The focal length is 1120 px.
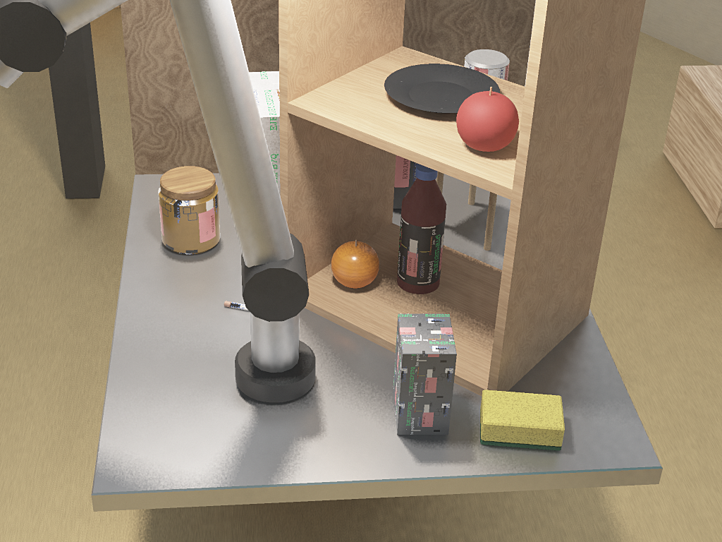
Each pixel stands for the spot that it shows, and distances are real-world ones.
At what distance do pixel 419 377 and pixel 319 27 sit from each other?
1.525ft

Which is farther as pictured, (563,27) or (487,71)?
(487,71)

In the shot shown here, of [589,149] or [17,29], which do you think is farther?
[589,149]

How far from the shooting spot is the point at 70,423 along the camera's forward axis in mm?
2265

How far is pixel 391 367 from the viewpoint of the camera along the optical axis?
1.492 m

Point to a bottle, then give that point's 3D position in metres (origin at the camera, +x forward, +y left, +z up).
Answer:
[421, 234], at (1.554, -0.084, 0.050)

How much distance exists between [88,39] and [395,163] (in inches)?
56.61

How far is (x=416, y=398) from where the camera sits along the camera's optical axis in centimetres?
135.1

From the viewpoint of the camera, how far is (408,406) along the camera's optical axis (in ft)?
4.454

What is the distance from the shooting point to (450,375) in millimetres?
1332

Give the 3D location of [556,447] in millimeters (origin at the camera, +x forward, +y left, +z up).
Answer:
(1366, -238, -215)

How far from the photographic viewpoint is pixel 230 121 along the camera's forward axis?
3.995 feet

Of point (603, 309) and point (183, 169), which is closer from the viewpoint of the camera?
point (183, 169)

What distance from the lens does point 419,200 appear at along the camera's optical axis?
5.035 ft

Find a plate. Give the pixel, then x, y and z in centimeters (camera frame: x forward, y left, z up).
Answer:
[436,86], at (148.6, -10.0, 24.4)

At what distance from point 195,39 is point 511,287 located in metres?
0.471

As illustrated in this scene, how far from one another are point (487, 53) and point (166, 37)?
0.559 m

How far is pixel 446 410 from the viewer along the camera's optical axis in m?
1.363

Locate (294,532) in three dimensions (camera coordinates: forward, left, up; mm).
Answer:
(2044, 121, -475)
